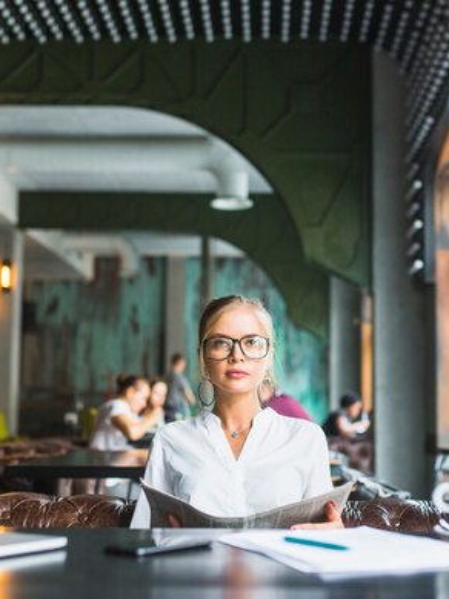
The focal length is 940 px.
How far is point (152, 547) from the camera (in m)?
1.261
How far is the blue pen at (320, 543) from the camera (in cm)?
121.1
